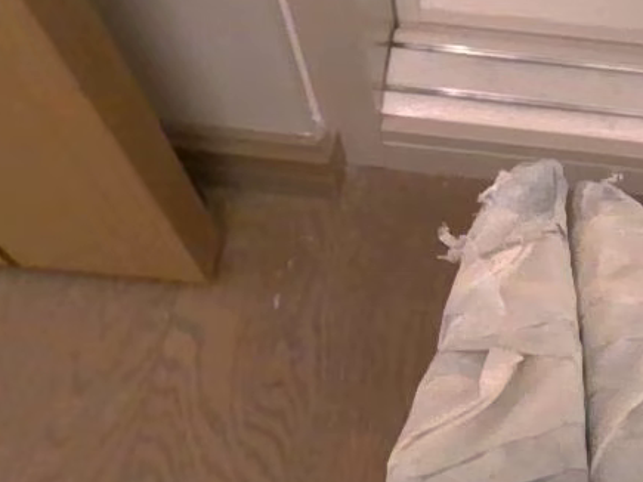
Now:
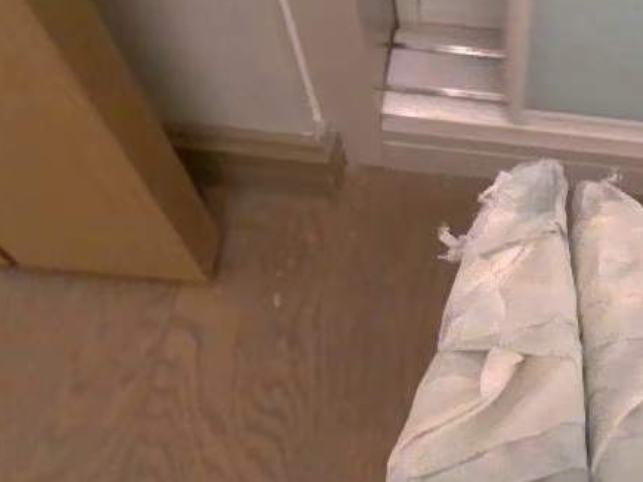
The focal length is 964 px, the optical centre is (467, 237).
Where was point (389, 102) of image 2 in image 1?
[388, 102]
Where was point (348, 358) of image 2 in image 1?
[348, 358]
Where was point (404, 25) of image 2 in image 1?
[403, 25]
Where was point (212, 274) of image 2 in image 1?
[211, 274]
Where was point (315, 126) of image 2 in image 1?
[314, 126]
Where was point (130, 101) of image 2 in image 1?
[130, 102]
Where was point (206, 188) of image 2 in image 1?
[205, 188]
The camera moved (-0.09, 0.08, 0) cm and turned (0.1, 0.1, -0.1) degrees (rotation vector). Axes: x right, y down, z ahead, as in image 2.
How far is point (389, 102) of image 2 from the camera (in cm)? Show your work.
In image 1: (388, 102)
Lens distortion: small
Without the rotation = (388, 102) rotated by (-0.1, -0.1, 0.1) degrees = (387, 104)
Shift in x = 387 − 389 = -2 px, too small to triangulate
Depth by eye ≈ 75.7 cm
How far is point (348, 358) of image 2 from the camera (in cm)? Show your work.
In image 1: (348, 358)
Lens distortion: small
Without the rotation = (348, 358) rotated by (-0.1, -0.1, 0.1) degrees = (346, 360)
Shift in x = 346 − 348 = -2 px, too small to triangulate
Depth by eye ≈ 73.8 cm
